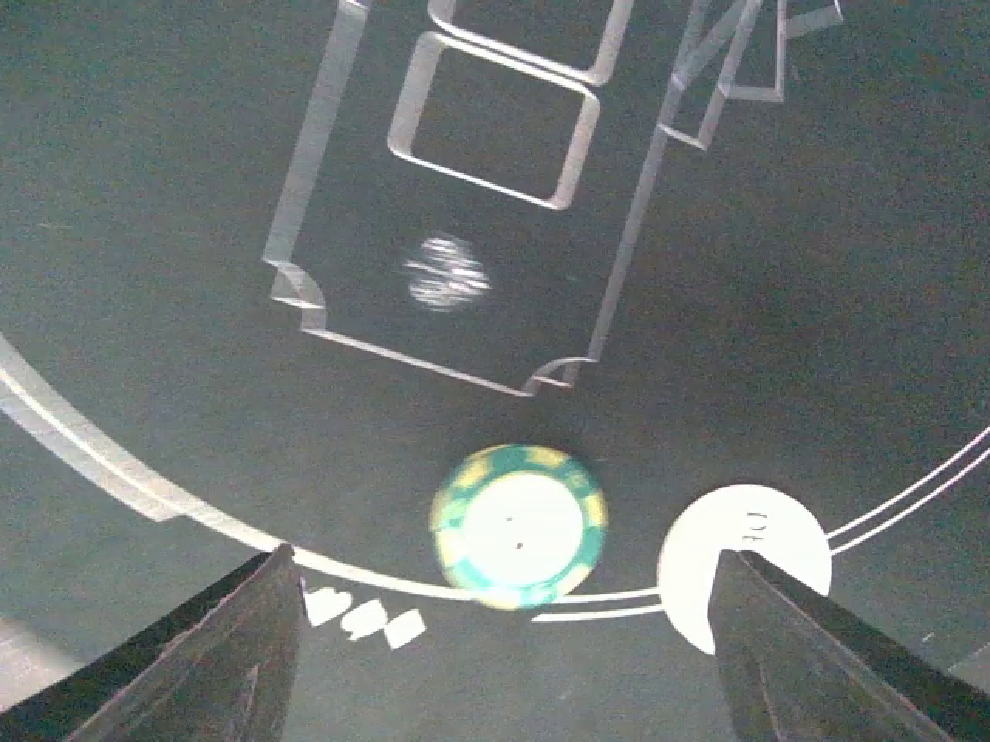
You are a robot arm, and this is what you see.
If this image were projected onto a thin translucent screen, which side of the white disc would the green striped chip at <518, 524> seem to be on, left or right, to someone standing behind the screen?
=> right
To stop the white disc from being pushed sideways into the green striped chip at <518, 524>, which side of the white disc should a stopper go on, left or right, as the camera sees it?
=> left
